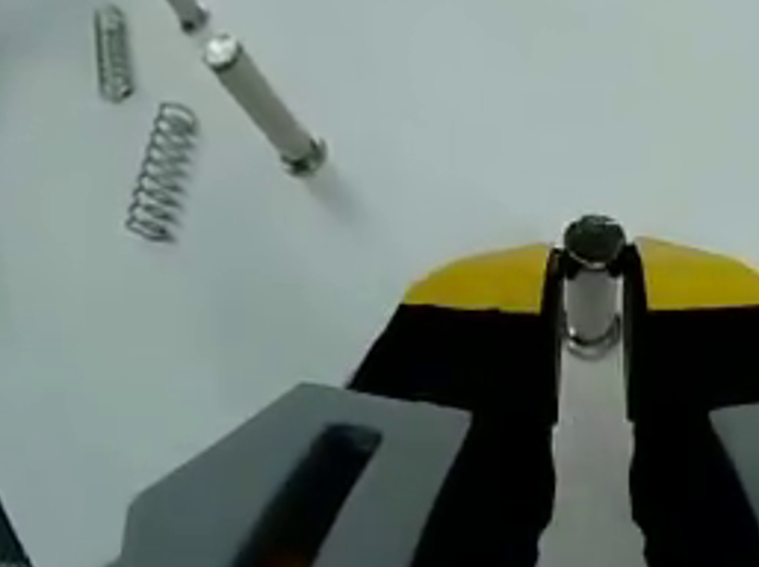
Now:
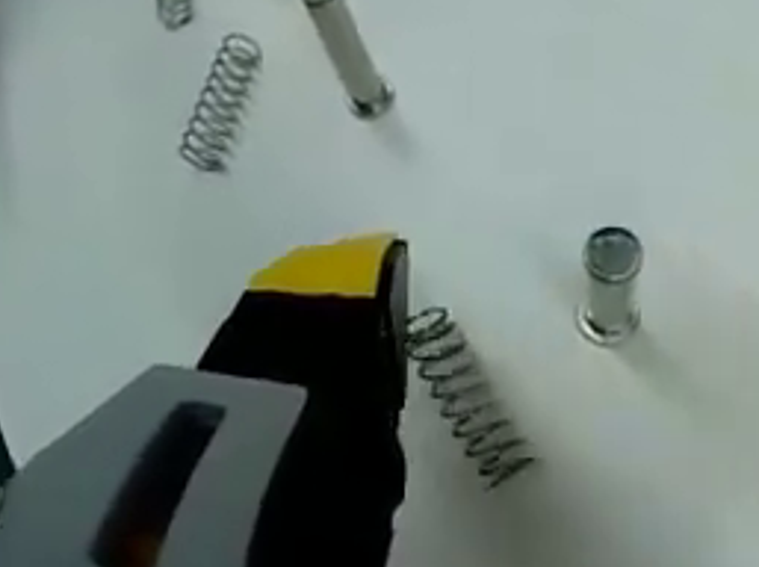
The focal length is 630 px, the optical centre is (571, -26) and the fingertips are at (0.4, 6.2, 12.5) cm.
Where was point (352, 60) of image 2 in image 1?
[276, 119]
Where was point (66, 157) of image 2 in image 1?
[29, 241]
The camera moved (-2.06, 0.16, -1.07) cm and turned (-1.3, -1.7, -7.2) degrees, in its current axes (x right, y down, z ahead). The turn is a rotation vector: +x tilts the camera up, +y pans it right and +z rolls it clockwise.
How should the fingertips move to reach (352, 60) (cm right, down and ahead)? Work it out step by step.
Match in image 1: (276, 119)
Lens distortion: too large to triangulate
Depth ≈ 18.5 cm
Right of the camera ≈ -6.8 cm
Down from the camera ≈ 2.6 cm
From the fingertips = (right, down, depth) - fingertips = (-6.8, 2.6, 18.5) - (0.4, 6.2, 12.5) = (-7.2, -3.6, 6.0) cm
Would the fingertips close on that exact spot? no
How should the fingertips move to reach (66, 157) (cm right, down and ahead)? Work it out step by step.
Match in image 1: (29, 241)
Lens distortion: too large to triangulate
Depth ≈ 18.1 cm
Right of the camera ≈ -20.0 cm
Down from the camera ≈ 7.3 cm
From the fingertips = (right, down, depth) - fingertips = (-20.0, 7.3, 18.1) - (0.4, 6.2, 12.5) = (-20.4, 1.1, 5.6) cm
Would the fingertips close on that exact spot? no
